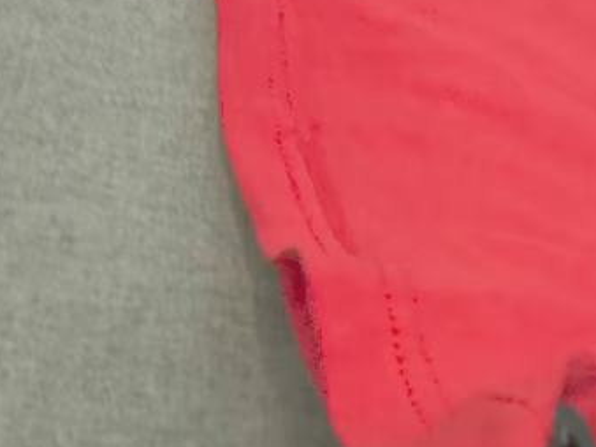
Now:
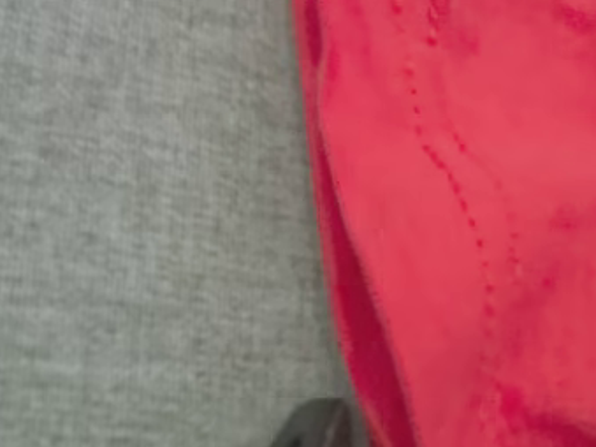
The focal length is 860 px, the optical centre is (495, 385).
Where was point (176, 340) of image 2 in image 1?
out of view
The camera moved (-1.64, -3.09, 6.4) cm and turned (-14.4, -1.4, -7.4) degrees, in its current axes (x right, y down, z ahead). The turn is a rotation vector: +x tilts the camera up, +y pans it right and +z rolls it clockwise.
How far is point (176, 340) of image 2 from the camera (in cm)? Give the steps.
Same point in image 1: out of view, so can't triangulate
Estimated depth ≈ 9.7 cm
